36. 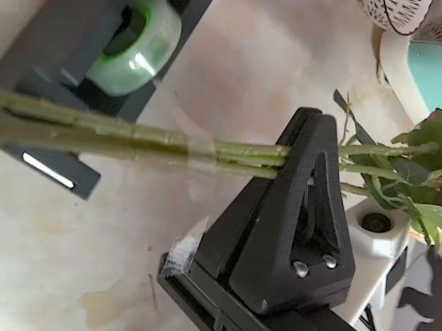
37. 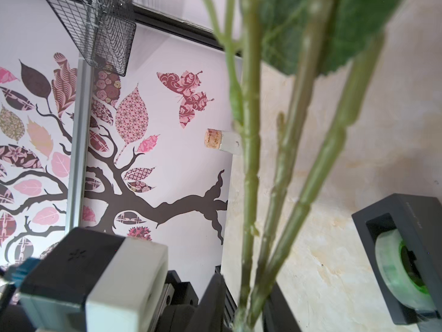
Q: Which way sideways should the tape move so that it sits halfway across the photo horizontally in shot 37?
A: Left
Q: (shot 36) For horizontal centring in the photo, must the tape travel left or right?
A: Right
